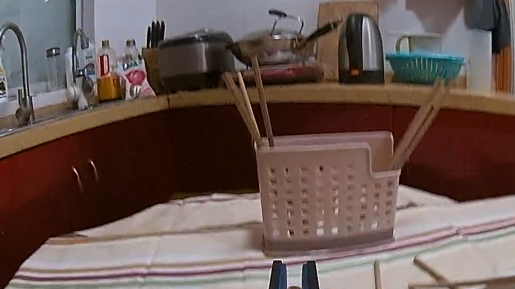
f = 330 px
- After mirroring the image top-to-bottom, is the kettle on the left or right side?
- Right
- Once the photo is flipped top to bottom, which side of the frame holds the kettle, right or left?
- Right
